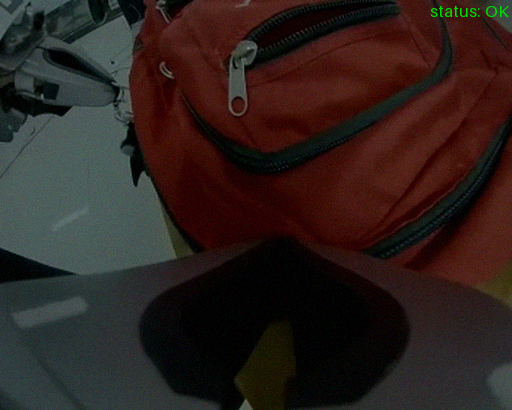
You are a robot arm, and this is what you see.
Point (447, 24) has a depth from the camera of 101mm.
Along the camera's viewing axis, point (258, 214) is 119mm out.
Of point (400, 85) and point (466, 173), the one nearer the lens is point (466, 173).
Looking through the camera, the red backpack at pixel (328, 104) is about 113mm away.
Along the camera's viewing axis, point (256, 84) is 113mm out.
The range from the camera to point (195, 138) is 138mm.
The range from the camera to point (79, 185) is 1419mm.
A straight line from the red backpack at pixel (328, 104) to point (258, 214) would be 74mm long.
